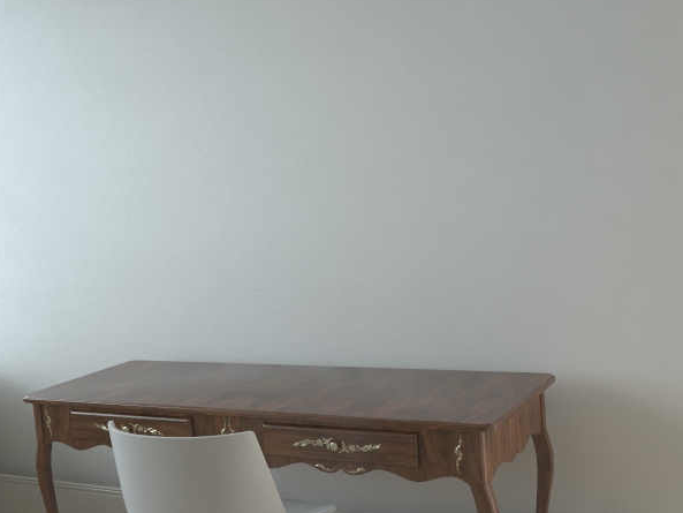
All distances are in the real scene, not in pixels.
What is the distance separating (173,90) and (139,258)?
589 mm

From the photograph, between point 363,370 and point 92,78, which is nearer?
point 363,370

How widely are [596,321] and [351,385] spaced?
0.68 metres

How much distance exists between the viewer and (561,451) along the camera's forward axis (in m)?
2.91

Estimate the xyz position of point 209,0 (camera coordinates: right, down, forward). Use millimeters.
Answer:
(-421, -812, 3236)

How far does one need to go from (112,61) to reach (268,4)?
0.63m

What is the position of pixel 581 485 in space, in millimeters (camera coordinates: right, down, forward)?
(659, 635, 2891)

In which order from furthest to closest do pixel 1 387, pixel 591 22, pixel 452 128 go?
1. pixel 1 387
2. pixel 452 128
3. pixel 591 22

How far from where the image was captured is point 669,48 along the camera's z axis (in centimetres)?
266

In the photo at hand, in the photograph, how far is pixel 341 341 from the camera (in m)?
3.17

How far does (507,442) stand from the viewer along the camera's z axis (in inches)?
98.7

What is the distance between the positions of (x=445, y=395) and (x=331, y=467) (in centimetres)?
34

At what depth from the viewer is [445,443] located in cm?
238

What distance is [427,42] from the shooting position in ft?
9.63

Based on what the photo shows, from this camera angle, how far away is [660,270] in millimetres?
2734

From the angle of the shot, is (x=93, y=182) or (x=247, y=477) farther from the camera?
(x=93, y=182)

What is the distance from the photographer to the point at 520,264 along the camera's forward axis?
114 inches

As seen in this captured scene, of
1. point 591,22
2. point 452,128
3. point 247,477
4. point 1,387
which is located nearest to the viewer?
point 247,477

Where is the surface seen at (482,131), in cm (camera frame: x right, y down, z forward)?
(39, -35, 290)

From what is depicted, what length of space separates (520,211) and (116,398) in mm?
1239

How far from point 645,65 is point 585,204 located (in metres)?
0.38

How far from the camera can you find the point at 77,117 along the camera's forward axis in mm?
3526

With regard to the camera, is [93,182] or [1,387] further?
[1,387]
